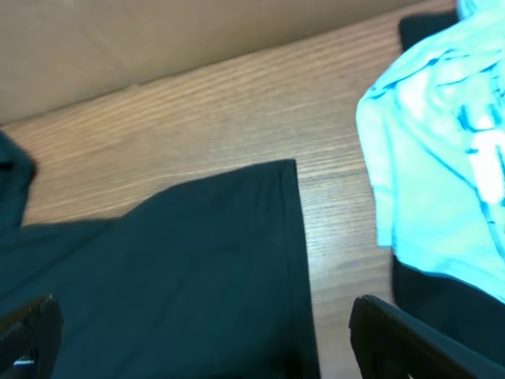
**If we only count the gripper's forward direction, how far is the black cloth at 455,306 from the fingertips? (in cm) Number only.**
14.4

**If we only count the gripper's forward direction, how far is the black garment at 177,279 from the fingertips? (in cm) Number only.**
22.5

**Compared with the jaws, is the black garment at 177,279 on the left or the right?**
left

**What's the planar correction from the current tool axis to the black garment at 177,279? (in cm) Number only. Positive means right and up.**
-3.2, -17.4

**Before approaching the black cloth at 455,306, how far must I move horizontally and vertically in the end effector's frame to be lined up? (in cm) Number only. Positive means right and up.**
20.7, -13.5

